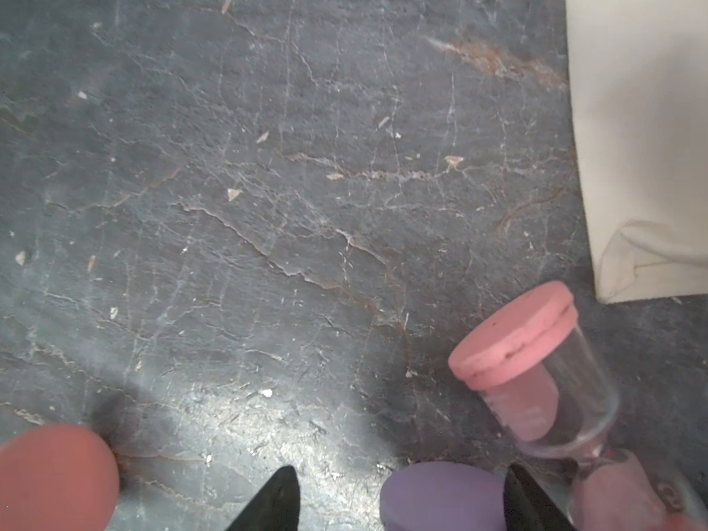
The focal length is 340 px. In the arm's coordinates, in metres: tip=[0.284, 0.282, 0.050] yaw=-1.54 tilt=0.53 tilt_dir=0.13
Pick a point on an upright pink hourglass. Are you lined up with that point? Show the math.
Upright pink hourglass: pixel (36, 501)
Going straight down, the gripper lands at: (411, 447)
Gap right in the image ≈ -0.119 m
Gap up in the image ≈ -0.009 m
Image right, in the arm's axes = (cos(yaw), sin(yaw)) = (cos(-1.54), sin(-1.54)) = (0.031, -1.000)
Image up, in the arm's axes = (-sin(yaw), cos(yaw)) = (1.000, 0.031)
Move = gap right * image right + gap up * image up = -0.119 * (0.031, -1.000) + (-0.009) * (1.000, 0.031) = (-0.013, 0.119) m
Goal = tip + move = (0.284, 0.282) + (-0.013, 0.119) = (0.271, 0.401) m
Distance to move = sqrt((-0.013)^2 + 0.119^2) = 0.120 m
Lined up (within 0.02 m)? 0.120 >= 0.02, so no
